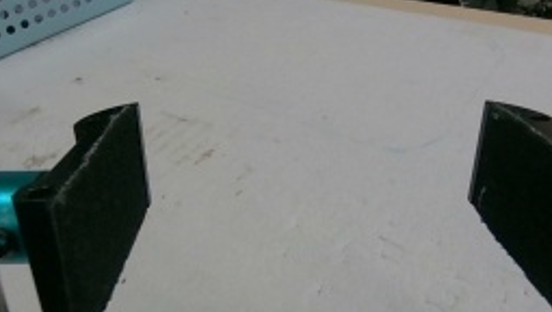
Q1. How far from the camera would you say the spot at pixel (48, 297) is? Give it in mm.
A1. roughly 74 mm

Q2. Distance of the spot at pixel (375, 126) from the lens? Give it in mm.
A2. roughly 307 mm

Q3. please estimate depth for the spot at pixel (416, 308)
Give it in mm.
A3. roughly 200 mm

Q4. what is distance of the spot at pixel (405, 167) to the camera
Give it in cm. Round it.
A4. roughly 27 cm

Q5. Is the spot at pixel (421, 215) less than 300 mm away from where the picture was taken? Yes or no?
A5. yes

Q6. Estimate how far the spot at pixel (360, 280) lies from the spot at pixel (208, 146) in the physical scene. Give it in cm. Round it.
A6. roughly 14 cm

